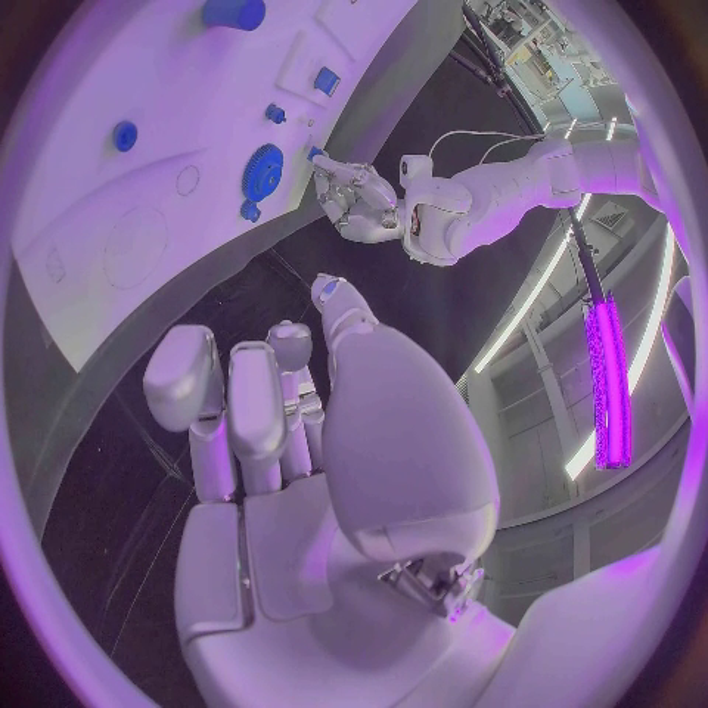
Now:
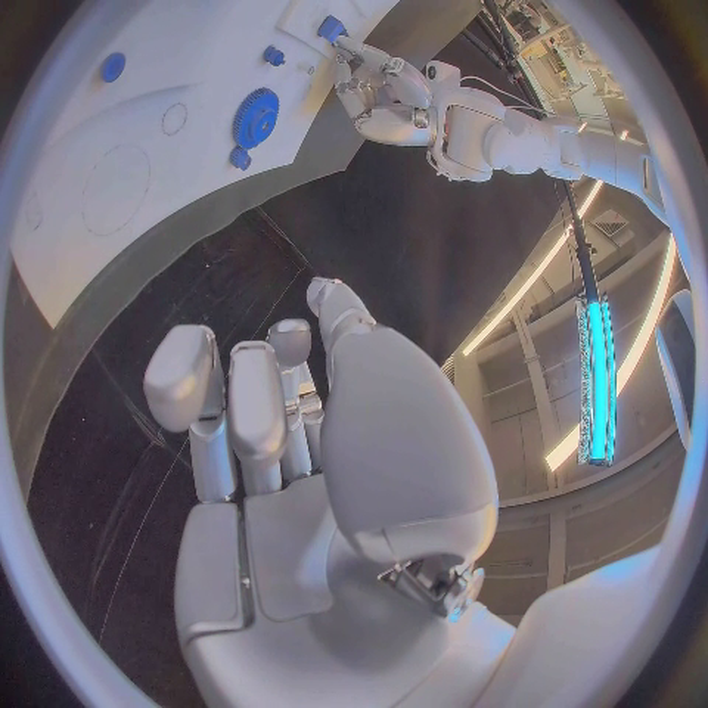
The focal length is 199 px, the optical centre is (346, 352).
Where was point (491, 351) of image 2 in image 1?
[504, 365]
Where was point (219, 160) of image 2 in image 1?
[230, 213]
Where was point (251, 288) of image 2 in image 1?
[263, 323]
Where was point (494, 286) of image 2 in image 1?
[501, 300]
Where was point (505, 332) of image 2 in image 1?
[516, 344]
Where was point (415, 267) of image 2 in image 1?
[421, 291]
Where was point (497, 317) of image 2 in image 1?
[507, 330]
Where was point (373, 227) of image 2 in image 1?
[379, 256]
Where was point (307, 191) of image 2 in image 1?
[313, 226]
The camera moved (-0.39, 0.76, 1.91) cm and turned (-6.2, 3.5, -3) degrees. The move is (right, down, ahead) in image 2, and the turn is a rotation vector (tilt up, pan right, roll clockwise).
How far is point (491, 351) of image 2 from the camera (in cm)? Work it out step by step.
In image 1: (504, 365)
Lens distortion: too large to triangulate
Estimated depth: about 247.5 cm
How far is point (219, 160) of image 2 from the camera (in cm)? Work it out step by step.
In image 1: (230, 213)
Lens distortion: too large to triangulate
Estimated depth: about 15.6 cm
